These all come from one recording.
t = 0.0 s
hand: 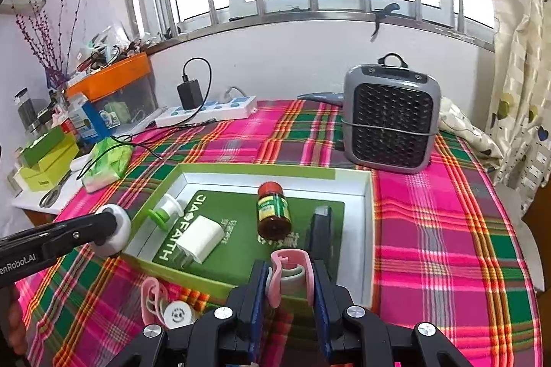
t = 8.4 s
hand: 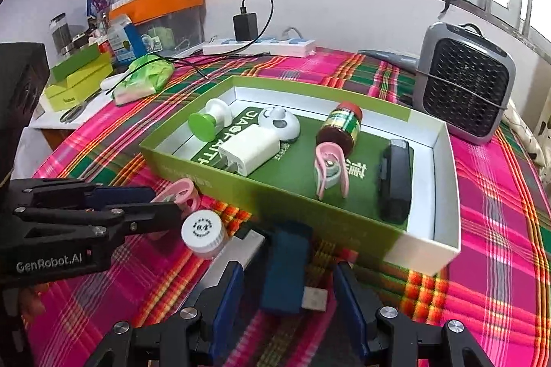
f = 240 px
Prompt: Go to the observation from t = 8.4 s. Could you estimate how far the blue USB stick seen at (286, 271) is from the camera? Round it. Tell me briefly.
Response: The blue USB stick seen at (286, 271) sits 0.12 meters from the camera.

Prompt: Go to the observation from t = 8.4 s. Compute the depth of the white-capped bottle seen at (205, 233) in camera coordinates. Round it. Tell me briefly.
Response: In camera coordinates, the white-capped bottle seen at (205, 233) has a depth of 0.13 meters.

